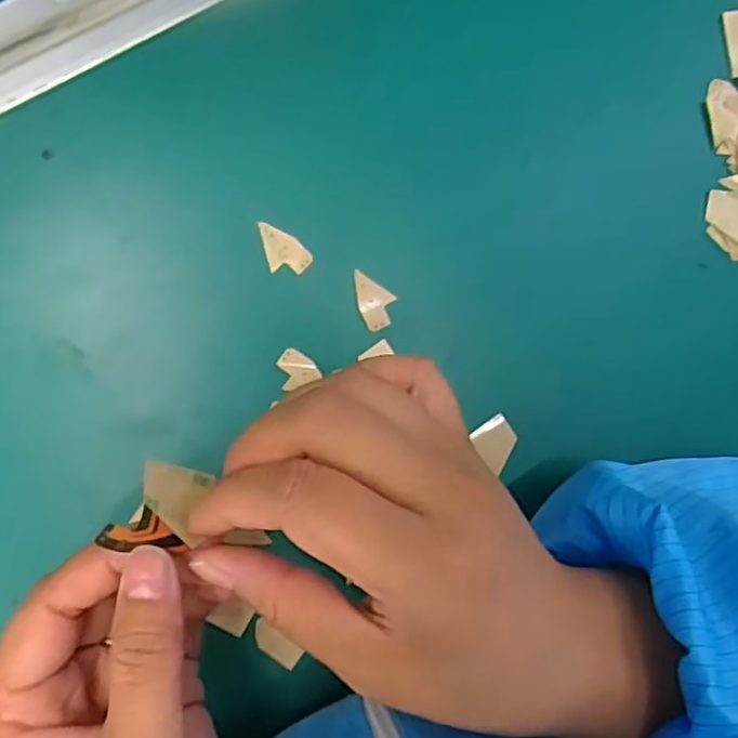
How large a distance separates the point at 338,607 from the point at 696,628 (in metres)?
0.108

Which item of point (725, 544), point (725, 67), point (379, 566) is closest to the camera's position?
point (379, 566)

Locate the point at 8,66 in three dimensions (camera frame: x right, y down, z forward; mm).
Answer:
(-141, -118, 271)

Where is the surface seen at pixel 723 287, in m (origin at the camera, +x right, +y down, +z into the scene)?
(0.167, -0.039, 0.327)

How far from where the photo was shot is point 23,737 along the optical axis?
0.640 feet

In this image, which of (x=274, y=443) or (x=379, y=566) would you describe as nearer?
(x=379, y=566)

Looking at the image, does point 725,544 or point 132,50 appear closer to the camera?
point 725,544

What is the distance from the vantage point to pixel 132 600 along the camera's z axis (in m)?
0.198

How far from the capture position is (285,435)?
194mm

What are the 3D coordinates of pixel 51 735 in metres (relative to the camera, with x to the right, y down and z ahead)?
(-0.091, 0.105, 0.198)

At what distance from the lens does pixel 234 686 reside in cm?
28.5

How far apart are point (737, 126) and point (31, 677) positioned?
354 mm

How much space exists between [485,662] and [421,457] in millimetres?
57

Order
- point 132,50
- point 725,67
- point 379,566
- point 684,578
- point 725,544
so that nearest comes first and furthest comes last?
point 379,566 → point 684,578 → point 725,544 → point 132,50 → point 725,67

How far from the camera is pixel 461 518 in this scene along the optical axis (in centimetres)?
18.6

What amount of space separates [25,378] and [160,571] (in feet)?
0.468

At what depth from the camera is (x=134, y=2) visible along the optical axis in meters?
0.278

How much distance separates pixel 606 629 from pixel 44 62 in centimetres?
29.3

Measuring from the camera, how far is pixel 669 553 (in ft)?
0.733

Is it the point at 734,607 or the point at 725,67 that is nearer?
the point at 734,607

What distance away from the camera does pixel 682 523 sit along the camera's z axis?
25.7 centimetres

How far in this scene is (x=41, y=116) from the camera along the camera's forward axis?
0.904ft

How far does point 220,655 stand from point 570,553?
0.485 ft
